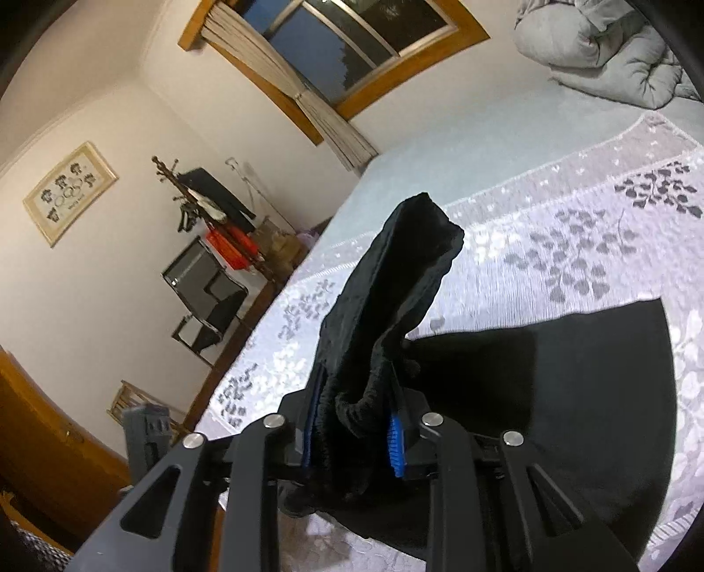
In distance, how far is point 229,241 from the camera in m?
2.206

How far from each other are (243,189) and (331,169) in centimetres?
99.8

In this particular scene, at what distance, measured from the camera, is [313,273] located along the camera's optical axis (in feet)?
2.843

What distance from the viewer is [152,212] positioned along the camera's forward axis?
190.0 centimetres

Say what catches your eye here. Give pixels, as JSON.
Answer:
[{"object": "pants", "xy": [395, 282]}]

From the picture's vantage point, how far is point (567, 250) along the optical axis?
27.7 cm

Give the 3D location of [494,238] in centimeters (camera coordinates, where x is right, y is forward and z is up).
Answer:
(24.7, 41.0, 10.8)

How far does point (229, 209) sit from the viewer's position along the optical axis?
2.009 meters

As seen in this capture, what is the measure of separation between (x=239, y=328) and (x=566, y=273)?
8.307ft

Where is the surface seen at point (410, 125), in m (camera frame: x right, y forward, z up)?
(0.460, 1.733, 1.357)

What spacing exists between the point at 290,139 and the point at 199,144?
3.625ft

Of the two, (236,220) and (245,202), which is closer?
(236,220)

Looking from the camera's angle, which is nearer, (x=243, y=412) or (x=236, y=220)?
(x=243, y=412)

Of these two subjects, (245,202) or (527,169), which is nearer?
(527,169)

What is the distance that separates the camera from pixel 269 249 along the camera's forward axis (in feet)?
8.303

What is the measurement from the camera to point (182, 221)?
1.998m

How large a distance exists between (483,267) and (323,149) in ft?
7.591

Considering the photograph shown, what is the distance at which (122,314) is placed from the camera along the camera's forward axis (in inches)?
66.84
